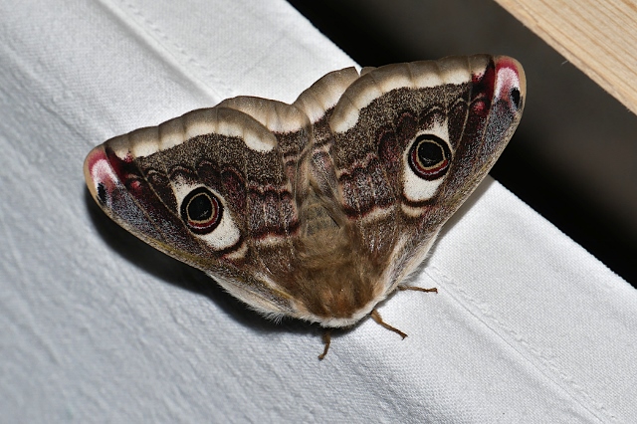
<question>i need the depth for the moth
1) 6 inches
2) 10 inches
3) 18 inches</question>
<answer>1</answer>
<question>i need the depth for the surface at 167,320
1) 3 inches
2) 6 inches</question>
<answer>2</answer>
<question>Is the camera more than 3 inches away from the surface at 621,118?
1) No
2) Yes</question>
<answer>2</answer>
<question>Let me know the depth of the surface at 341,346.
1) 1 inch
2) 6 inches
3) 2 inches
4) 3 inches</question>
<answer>2</answer>
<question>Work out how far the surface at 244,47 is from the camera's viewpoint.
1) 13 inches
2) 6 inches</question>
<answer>2</answer>
